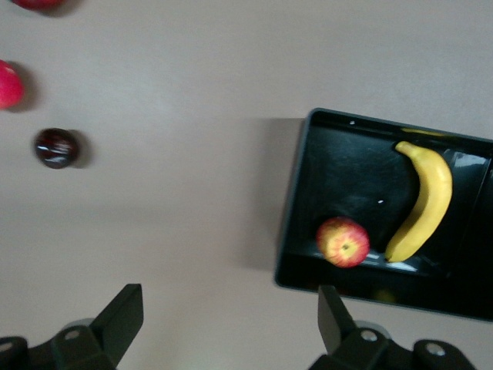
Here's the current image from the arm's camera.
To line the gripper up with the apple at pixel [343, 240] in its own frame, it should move 14 centimetres to the right and 4 centimetres down.
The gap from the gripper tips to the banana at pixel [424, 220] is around 39 centimetres.
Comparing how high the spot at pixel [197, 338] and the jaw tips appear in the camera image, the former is lower.
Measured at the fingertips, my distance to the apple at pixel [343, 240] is 30 centimetres.
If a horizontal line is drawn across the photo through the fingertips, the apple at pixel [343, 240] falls above it.
